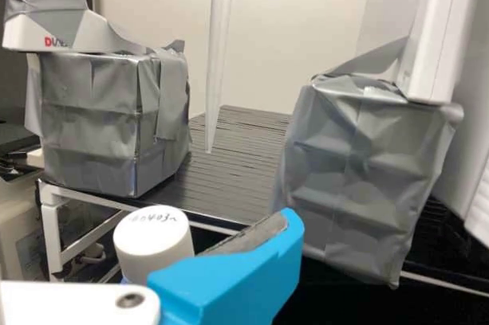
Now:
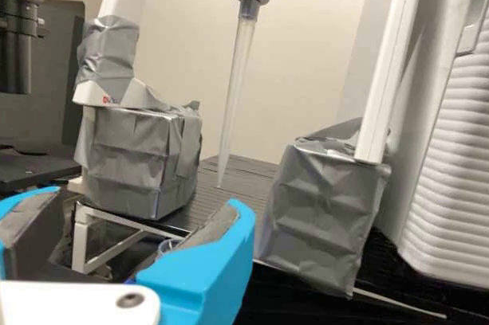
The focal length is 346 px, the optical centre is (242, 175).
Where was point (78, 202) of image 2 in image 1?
[40, 180]
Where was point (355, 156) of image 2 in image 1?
[409, 94]
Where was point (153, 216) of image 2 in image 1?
[132, 193]
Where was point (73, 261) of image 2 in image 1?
[47, 250]
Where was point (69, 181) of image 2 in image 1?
[28, 154]
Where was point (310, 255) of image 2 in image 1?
[340, 236]
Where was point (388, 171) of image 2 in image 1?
[460, 114]
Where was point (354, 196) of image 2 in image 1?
[405, 153]
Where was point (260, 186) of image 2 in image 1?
[268, 143]
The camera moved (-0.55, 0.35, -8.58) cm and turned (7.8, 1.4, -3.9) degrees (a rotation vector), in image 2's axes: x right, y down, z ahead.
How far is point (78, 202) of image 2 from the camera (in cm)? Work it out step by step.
Match in image 1: (40, 180)
Lens distortion: small
With the camera's turn undone = (40, 180) rotated by (-7.8, -1.4, 3.9) degrees = (25, 213)
Parallax in x = 25 - 78 = -53 px
Pixels from centre = 25 - 242 = -217 px
Depth = (focal length * move right - pixels from centre * move ahead) / parallax = (346 * (-0.55) - (-217) * (-8.58)) / (-53) = (-190.3 - 1861.86) / (-53) = -2052.16 / (-53) = 38.7 cm
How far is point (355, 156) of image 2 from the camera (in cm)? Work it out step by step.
Match in image 1: (409, 94)
Lens distortion: small
With the camera's turn undone = (409, 94) rotated by (-7.8, -1.4, 3.9) degrees = (399, 154)
Parallax in x = 399 - 355 = 44 px
Pixels from centre = 399 - 242 = 157 px
Depth = (focal length * move right - pixels from centre * move ahead) / parallax = (346 * (-0.55) - 157 * (-8.58)) / 44 = (-190.3 - (-1347.06)) / 44 = 1156.76 / 44 = 26.3 cm
